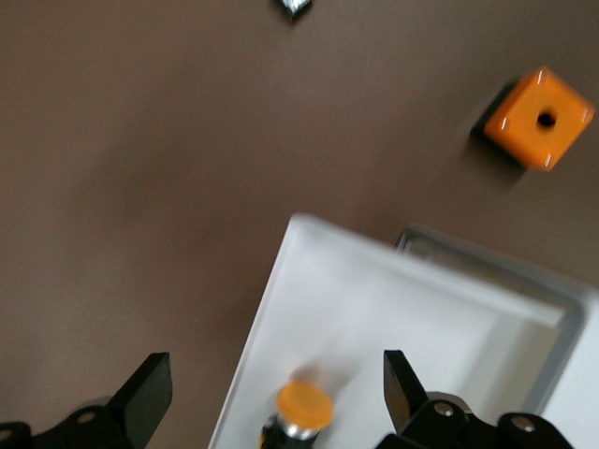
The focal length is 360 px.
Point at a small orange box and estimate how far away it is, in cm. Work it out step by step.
Location: (541, 116)
Edge pixels: (508, 95), (570, 145)
Size in the image = √((570 − 508)² + (145 − 95)²) = 80 px
Actual size ≈ 8.5 cm
Distance from the camera = focal length × actual size / size in the image = 360 × 8.5 / 80 = 38.2 cm
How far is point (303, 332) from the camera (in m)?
0.248
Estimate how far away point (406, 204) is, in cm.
45.7
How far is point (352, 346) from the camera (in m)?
0.250
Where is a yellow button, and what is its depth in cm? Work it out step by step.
Location: (304, 406)
Edge pixels: (277, 405), (331, 405)
Size in the image = 331 − 277 = 54 px
Actual size ≈ 3.7 cm
Distance from the camera = focal length × actual size / size in the image = 360 × 3.7 / 54 = 24.7 cm
